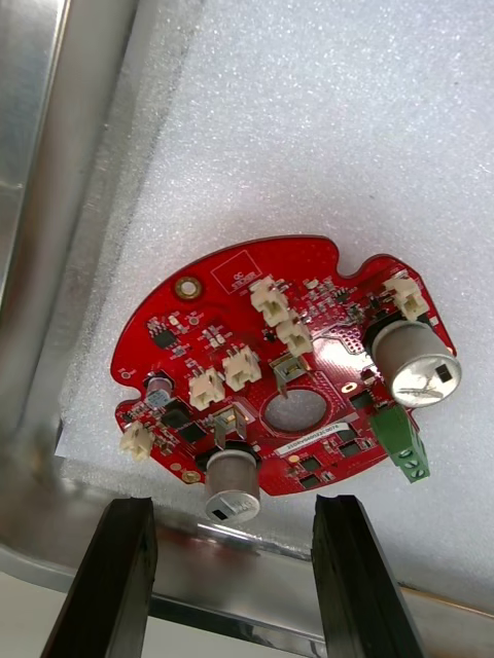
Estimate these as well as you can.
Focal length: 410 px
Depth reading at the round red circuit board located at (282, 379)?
4.3 in
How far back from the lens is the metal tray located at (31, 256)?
3.4 in
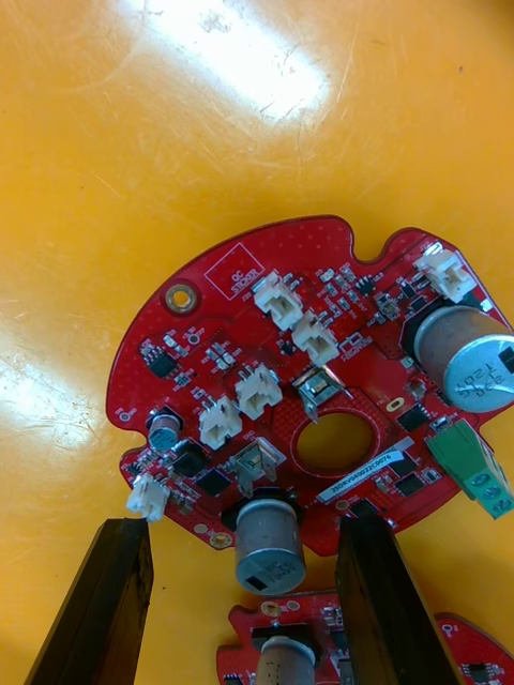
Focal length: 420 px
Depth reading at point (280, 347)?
3.4 in
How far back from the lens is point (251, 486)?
3.8 in
